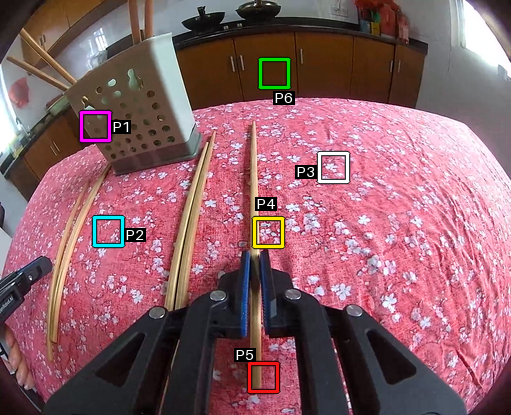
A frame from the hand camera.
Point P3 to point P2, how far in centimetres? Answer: 23.8 cm.
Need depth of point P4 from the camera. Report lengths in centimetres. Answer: 14.3 cm.
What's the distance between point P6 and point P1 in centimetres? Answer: 122.5 cm.
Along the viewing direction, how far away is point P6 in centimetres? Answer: 105.5 cm.
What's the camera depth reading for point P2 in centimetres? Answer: 16.1 cm.
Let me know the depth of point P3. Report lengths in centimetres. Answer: 18.0 cm.
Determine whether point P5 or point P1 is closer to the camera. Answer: Point P5.
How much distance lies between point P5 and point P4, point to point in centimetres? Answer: 10.0 cm.
